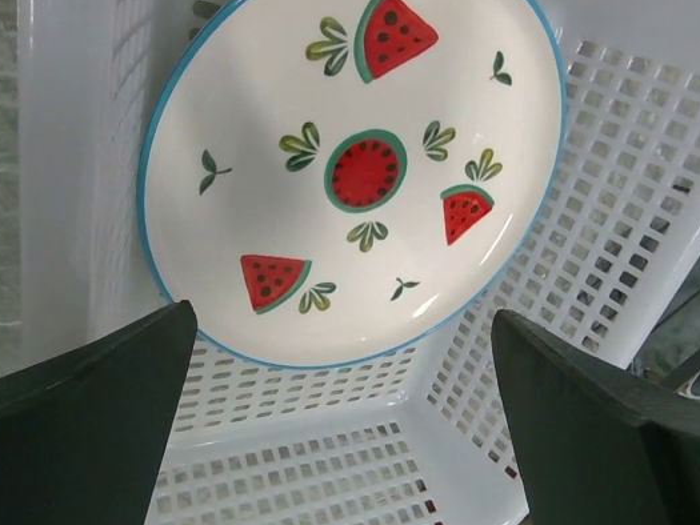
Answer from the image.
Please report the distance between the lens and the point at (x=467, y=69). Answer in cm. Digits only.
23.1
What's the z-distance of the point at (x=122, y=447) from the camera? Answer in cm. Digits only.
10.8
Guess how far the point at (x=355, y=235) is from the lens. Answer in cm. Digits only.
25.8
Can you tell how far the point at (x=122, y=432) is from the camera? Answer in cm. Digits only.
10.8
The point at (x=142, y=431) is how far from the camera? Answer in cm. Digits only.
11.7
